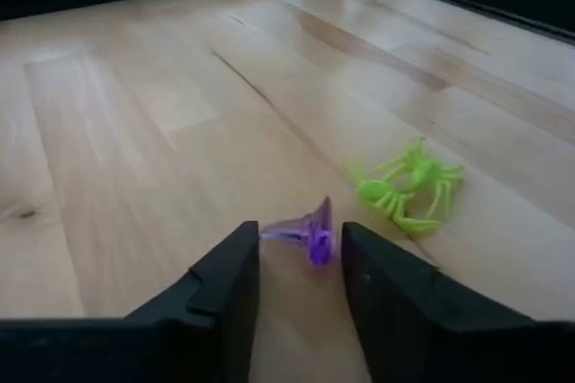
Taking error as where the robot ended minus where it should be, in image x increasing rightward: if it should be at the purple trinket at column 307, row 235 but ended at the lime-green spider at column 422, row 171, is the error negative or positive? positive
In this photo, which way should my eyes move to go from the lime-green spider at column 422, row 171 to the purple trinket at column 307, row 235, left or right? left
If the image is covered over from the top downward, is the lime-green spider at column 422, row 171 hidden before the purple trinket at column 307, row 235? yes
